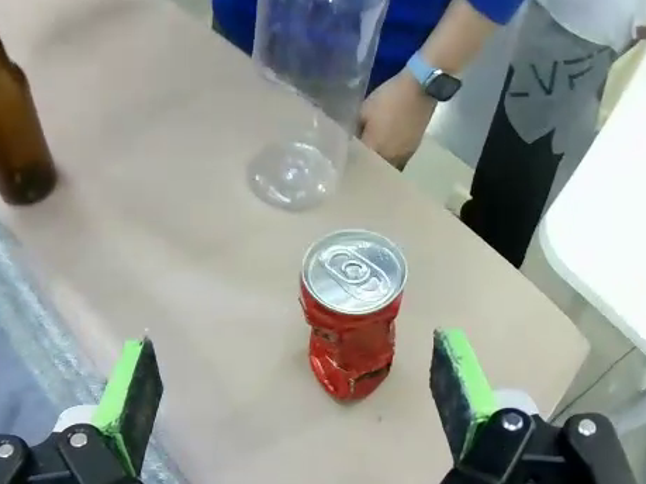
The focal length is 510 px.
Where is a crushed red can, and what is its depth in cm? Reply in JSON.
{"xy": [353, 313], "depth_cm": 22.8}
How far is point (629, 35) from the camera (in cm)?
86.1
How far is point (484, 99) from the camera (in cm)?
183.9
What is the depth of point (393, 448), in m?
0.30
